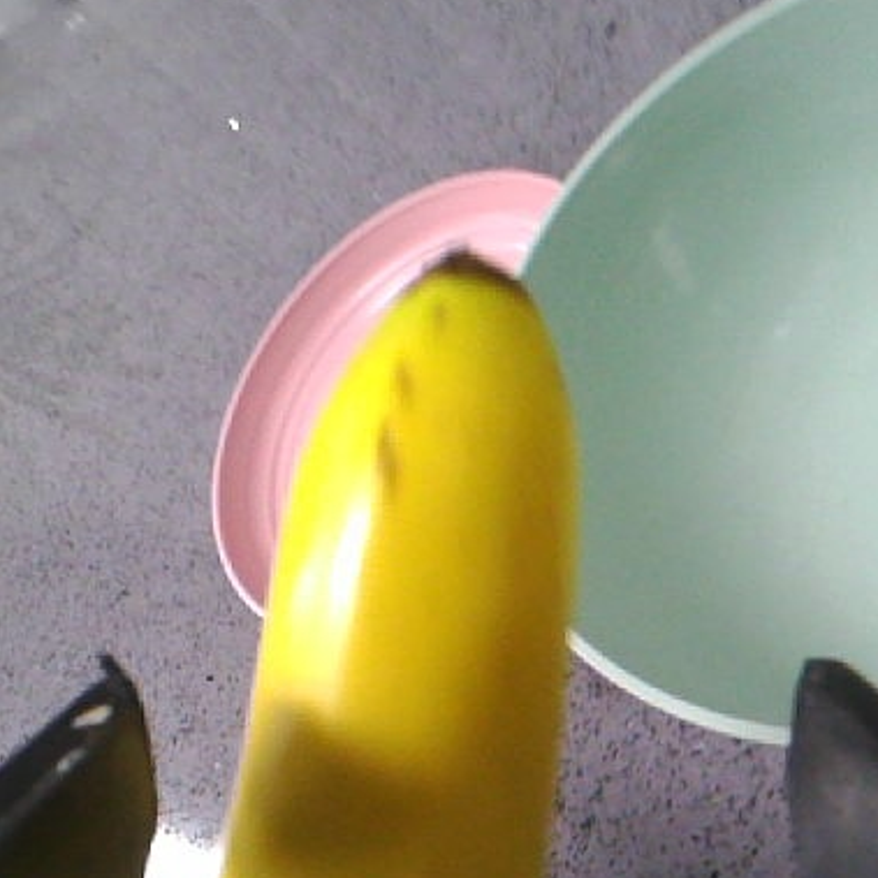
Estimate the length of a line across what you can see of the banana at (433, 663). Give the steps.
True size ~ 3.5 cm
Edges: (264, 625), (564, 694)
Apparent size = sqrt((564 - 264)**2 + (694 - 625)**2) = 308 px
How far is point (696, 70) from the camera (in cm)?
30.4
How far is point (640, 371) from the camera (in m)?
0.33
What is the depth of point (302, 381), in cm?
50.3
